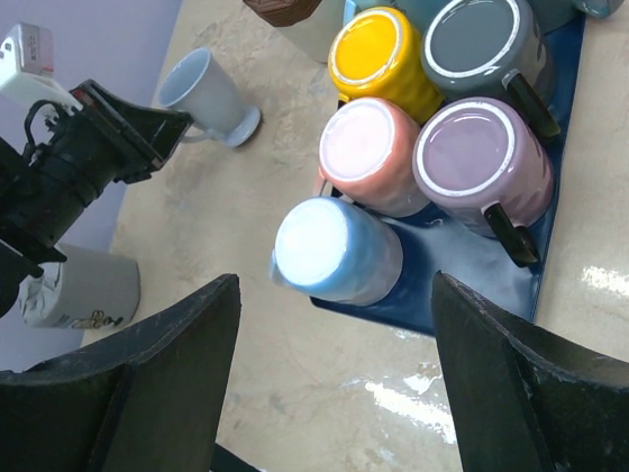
What is the distance between the camera and the point at column 12, row 116?
1. 1.57 meters
2. 0.62 meters
3. 0.98 meters
Answer: 2. 0.62 meters
Which is farther from the spot the photo was taken from, the point at column 428, row 432 or the point at column 196, row 424?
1. the point at column 196, row 424
2. the point at column 428, row 432
Answer: 2. the point at column 428, row 432
dist the point at column 12, row 116 to the point at column 421, row 444?
1. 0.65 meters
2. 1.42 meters
Answer: 1. 0.65 meters
please estimate depth for the point at column 475, row 268
1. 3.20 meters
2. 1.55 meters
3. 0.75 meters
4. 0.36 meters
Answer: 4. 0.36 meters
Checking: how far is the point at column 318, row 283 from my camera right now?
1. 0.35 meters
2. 0.17 meters
Answer: 1. 0.35 meters
Between the point at column 318, row 283 and the point at column 475, row 268, how far is it?
1. 0.13 meters
2. 0.22 meters
Answer: 1. 0.13 meters
How much is the distance from the point at column 220, row 350 to the point at column 428, row 432?
1. 0.61 meters
2. 0.14 meters
3. 0.29 meters
4. 1.28 meters
Answer: 3. 0.29 meters
In this picture, how far from the camera is the point at column 220, row 350?
1. 0.13 meters
2. 1.19 meters
3. 0.27 meters
4. 0.57 meters
Answer: 1. 0.13 meters
